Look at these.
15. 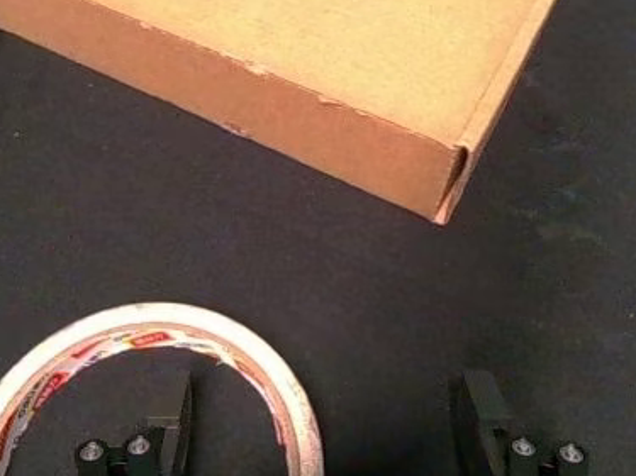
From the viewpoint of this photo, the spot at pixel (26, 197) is 22.1cm away.
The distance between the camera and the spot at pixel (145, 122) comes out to 23.9cm.
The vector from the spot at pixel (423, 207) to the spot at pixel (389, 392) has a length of 6.1cm.
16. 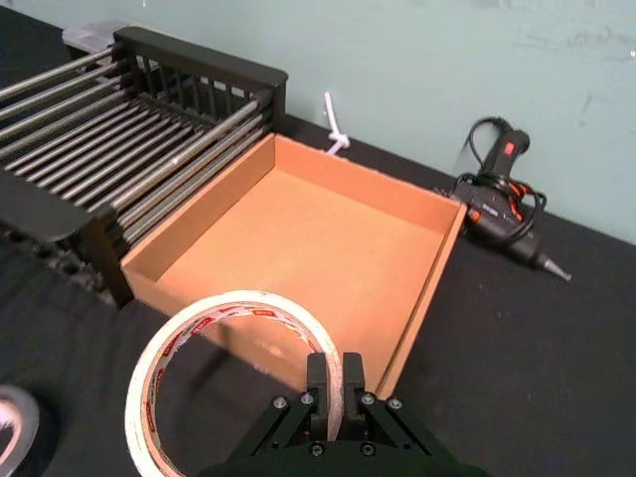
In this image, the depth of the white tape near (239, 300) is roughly 19.0cm.
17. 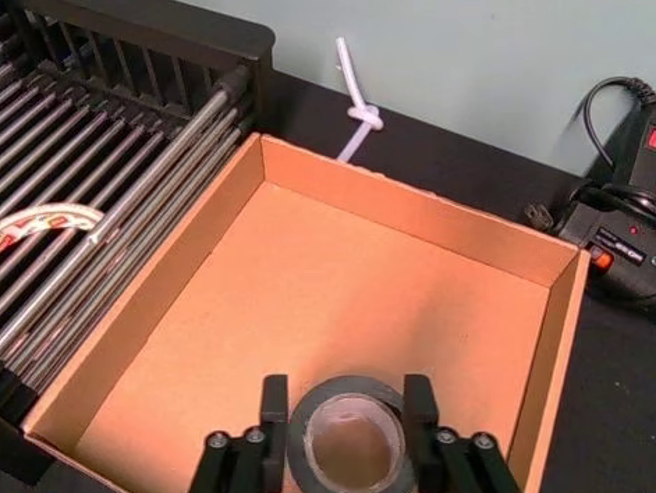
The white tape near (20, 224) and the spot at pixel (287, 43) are 22.6cm apart.
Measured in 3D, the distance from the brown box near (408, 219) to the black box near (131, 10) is 20.6cm.
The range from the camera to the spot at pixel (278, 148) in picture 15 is 23.1cm.
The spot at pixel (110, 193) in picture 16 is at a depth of 36.3cm.
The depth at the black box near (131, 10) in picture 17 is 32.0cm.
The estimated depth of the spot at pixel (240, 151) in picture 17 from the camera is 31.9cm.
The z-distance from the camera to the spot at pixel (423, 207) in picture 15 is 21.7cm.
